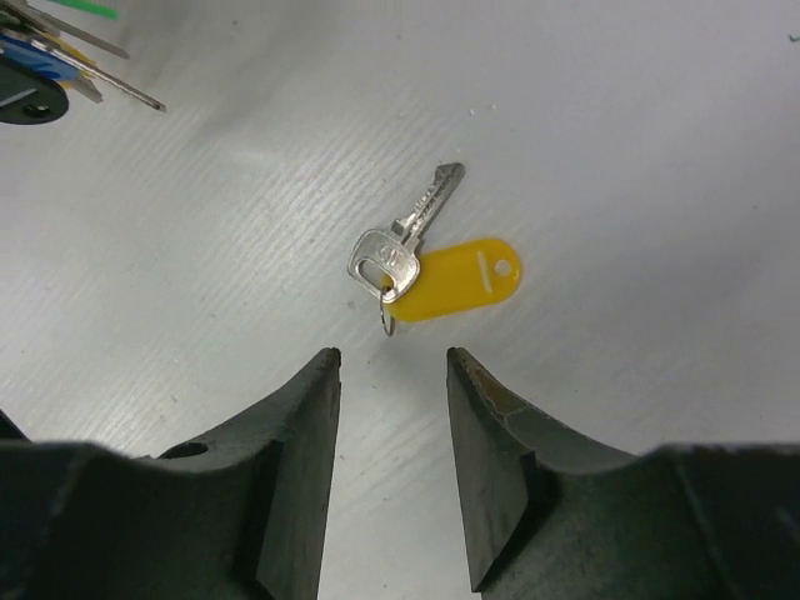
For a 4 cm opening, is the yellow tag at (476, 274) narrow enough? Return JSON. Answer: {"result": true}
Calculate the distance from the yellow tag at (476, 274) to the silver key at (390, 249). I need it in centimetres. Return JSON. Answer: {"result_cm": 3.1}
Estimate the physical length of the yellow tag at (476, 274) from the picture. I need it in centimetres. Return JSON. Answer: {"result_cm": 3.9}
